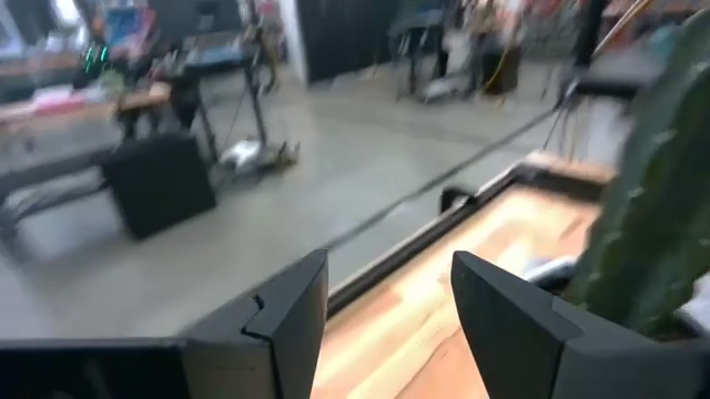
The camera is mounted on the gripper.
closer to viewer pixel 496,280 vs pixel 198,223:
pixel 496,280
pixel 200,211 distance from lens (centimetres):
262
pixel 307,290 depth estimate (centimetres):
8
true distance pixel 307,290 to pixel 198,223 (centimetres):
275
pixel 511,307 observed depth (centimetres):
7
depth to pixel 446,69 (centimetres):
465
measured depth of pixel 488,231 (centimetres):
71
